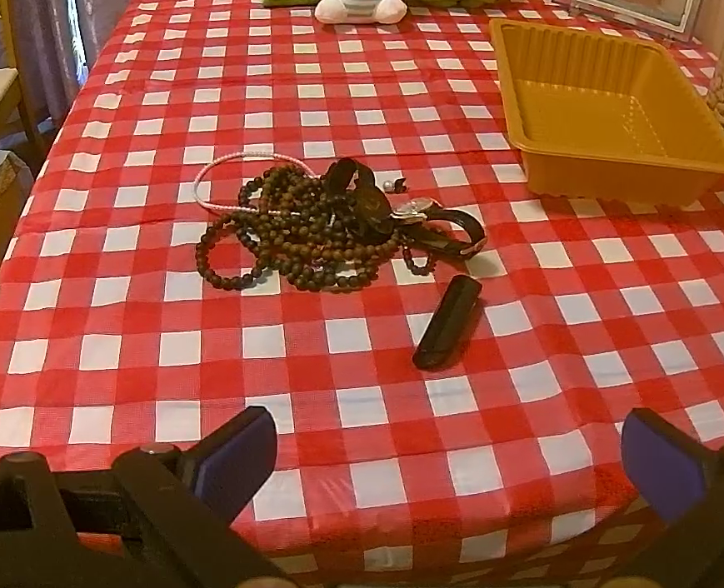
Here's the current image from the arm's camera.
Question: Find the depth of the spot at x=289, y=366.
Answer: The camera is 15.0 inches from the spot at x=289, y=366.

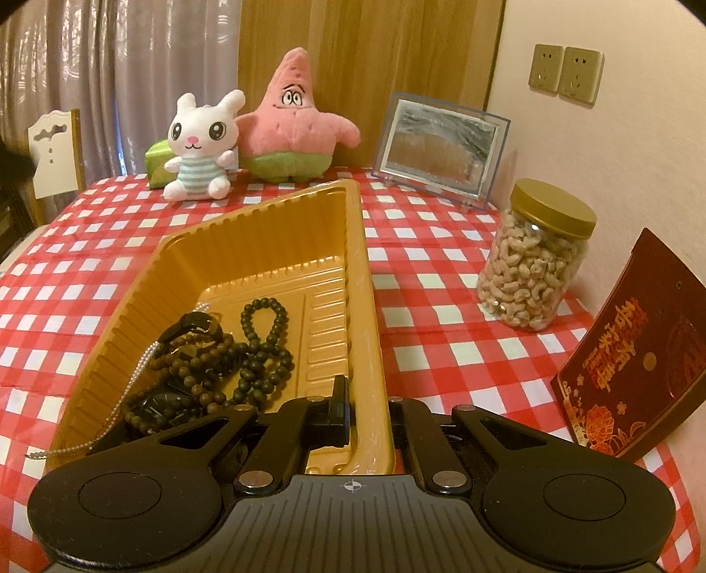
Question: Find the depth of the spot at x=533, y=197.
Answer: The camera is 10.0 inches from the spot at x=533, y=197.

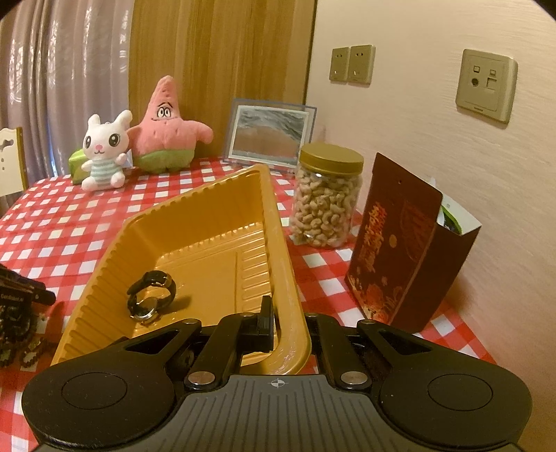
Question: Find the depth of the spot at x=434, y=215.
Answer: The camera is 6.5 inches from the spot at x=434, y=215.

